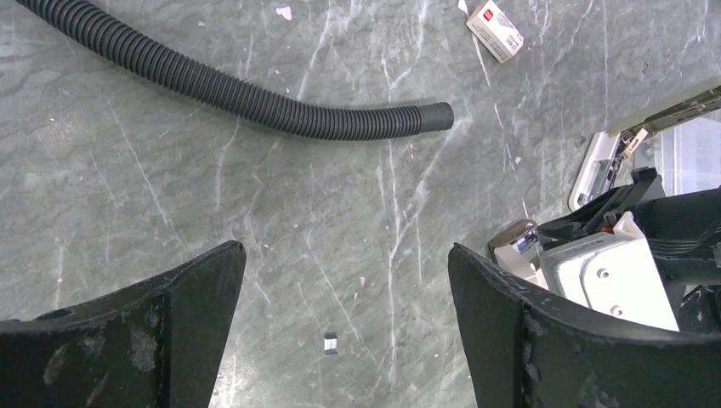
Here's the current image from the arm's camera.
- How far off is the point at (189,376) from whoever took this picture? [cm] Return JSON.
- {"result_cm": 10.2}
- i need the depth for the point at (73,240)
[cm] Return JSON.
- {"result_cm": 22.9}
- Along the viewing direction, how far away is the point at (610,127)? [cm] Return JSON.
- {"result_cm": 41.3}
